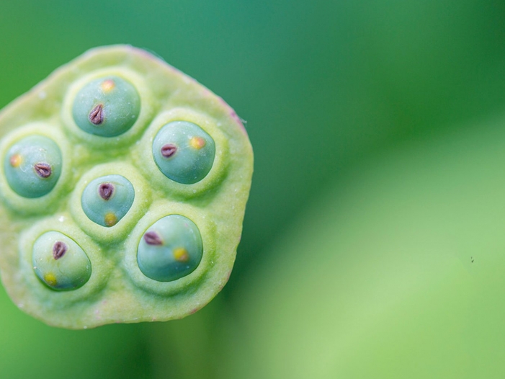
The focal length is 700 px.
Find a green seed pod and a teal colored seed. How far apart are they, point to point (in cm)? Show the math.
Green seed pod: at (118, 189), depth: about 10.6 cm
Teal colored seed: at (170, 248), depth: about 10.2 cm
Gap across the image: about 1.2 cm
Depth gap = 10.6 - 10.2 = 0.4 cm
Total distance = sqrt(gap across the image^2 + depth gap^2) = sqrt(1.2^2 + 0.4^2) = 1.3 cm
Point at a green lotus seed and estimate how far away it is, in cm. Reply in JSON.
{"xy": [106, 106], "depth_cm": 10.8}
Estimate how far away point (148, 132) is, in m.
0.110
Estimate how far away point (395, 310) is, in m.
0.119
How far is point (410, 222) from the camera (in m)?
0.137
